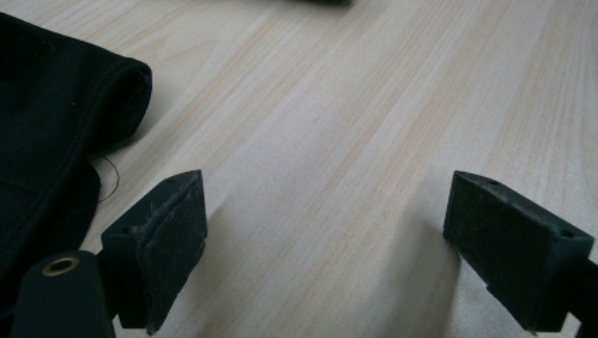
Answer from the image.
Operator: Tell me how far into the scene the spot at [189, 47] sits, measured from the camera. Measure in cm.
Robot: 14.6
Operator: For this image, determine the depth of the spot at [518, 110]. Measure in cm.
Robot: 13.0
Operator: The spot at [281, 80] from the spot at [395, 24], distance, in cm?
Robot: 6.9
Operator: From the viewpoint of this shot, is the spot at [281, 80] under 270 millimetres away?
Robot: yes
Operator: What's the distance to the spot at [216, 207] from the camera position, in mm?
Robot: 109
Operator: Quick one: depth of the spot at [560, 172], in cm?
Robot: 11.6
